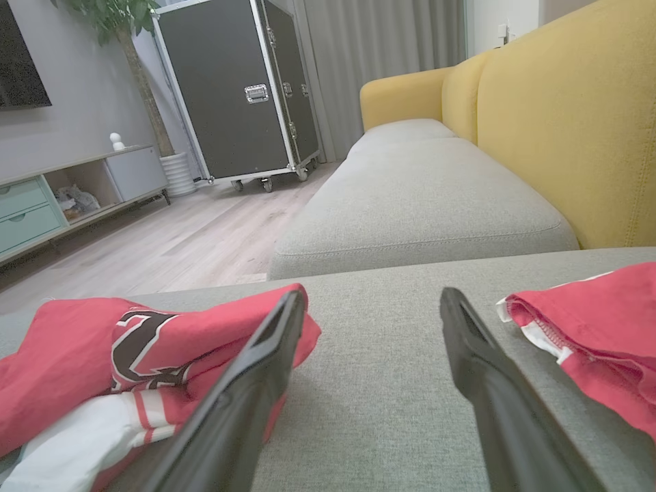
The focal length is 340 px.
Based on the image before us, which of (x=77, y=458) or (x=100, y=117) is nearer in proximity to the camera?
(x=77, y=458)

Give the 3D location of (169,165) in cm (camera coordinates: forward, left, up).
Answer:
(316.9, 137.1, 69.3)

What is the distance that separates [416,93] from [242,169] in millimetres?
1421

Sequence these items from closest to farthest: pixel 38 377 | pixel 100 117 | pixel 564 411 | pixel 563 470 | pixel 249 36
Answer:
1. pixel 563 470
2. pixel 564 411
3. pixel 38 377
4. pixel 249 36
5. pixel 100 117

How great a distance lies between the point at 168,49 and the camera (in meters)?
2.50

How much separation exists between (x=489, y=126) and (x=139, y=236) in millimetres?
2128

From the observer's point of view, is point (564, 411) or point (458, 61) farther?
point (458, 61)

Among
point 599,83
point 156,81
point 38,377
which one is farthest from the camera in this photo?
point 156,81

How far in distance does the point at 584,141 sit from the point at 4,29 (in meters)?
3.10

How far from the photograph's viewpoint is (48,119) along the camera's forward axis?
2498 millimetres

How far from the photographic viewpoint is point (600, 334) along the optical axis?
17.2 centimetres

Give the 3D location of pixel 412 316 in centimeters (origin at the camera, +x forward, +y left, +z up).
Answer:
(29.3, -7.5, -6.3)

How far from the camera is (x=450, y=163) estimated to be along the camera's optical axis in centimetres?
92.4

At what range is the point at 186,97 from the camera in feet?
8.57

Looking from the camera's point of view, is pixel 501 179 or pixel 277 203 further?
pixel 277 203

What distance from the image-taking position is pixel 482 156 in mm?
1013

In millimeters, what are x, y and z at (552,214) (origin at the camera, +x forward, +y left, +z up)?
(555, -393, 57)

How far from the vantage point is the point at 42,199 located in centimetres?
205.2

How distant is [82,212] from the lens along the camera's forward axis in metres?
2.45

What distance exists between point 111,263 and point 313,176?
167.4 centimetres

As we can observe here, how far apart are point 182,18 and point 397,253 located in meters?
2.60

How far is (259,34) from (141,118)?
1576 mm

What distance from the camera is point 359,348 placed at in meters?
0.26
